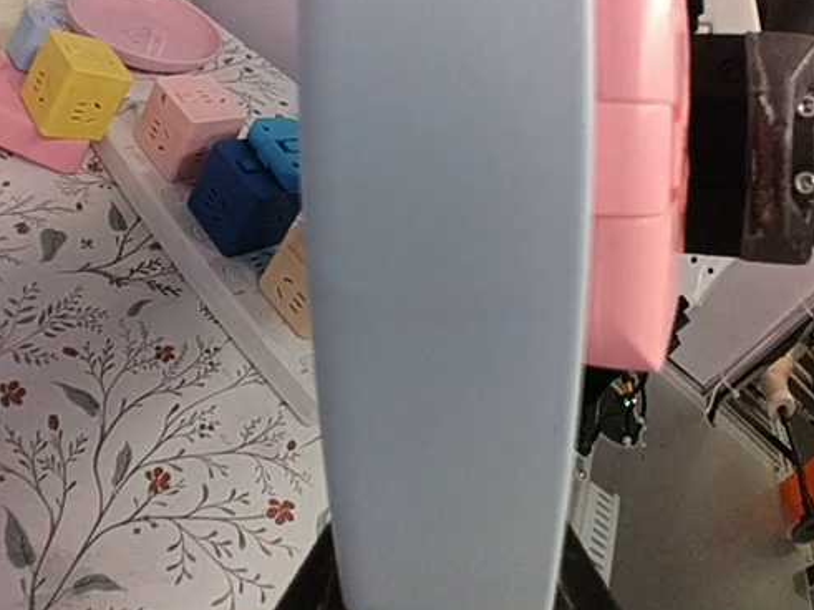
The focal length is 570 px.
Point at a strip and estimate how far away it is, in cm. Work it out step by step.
Pixel: (448, 271)
Opposite edges: (310, 269), (587, 263)
Apparent size = sqrt((587 - 310)^2 + (269 - 263)^2) = 277 px
Physical size ≈ 2.6 cm
Depth = focal length * physical size / apparent size = 570 * 2.6 / 277 = 5.4 cm
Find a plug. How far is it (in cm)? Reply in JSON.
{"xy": [639, 156], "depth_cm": 8.7}
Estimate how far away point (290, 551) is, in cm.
28.0
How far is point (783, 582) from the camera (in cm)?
51.8
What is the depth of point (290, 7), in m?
0.741
